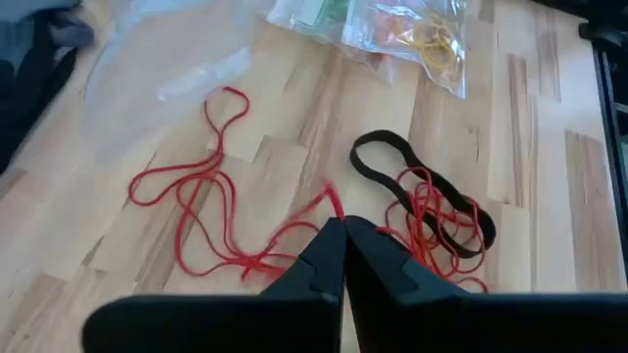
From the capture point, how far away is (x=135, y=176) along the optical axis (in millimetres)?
263

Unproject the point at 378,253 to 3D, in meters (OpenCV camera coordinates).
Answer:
(0.015, 0.018, 0.076)

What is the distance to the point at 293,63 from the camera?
33.8cm

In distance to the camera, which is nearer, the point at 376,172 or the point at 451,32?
the point at 376,172

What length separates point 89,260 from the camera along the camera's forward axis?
0.765 ft

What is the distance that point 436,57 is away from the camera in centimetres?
36.7

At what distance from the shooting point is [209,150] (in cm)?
28.3

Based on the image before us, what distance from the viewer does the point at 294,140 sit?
0.300m

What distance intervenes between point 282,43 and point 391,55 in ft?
0.404

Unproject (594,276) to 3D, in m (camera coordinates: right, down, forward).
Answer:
(0.257, 0.090, 0.291)

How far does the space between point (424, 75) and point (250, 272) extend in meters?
0.281

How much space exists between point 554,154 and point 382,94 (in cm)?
19.9

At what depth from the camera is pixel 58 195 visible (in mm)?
248

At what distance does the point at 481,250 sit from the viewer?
0.272 m

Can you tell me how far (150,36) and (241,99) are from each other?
0.395 ft

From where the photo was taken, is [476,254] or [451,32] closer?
[476,254]

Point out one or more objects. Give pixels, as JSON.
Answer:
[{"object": "thin red band", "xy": [207, 210]}]

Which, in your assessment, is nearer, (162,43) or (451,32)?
(162,43)
